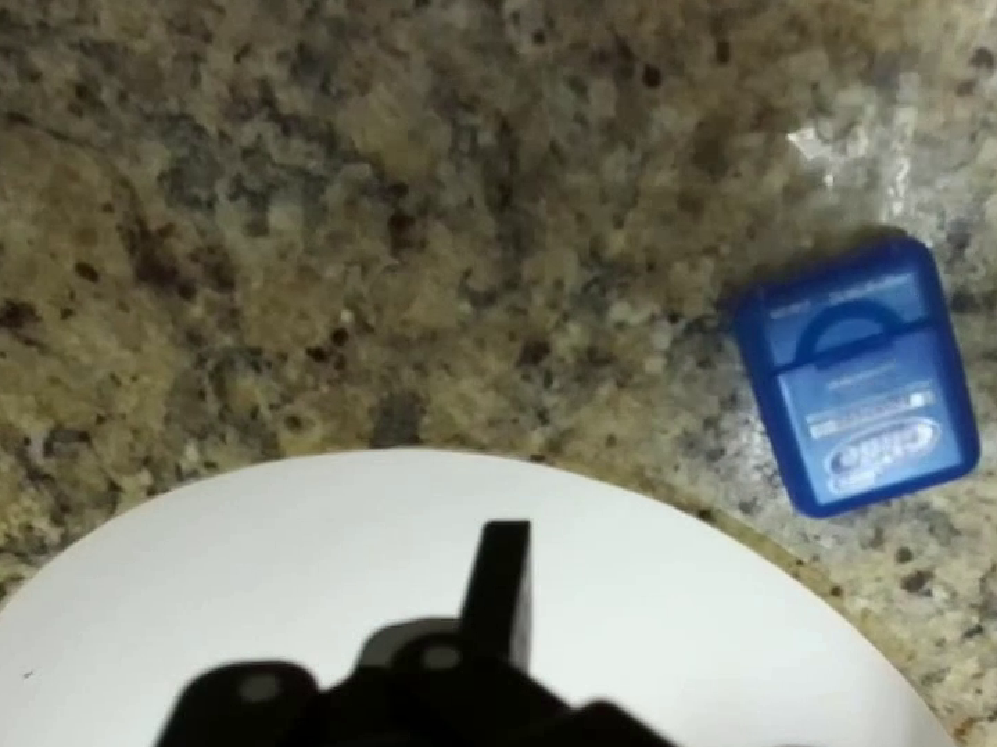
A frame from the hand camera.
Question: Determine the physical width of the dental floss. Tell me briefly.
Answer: That'd be about 4.0 centimeters.

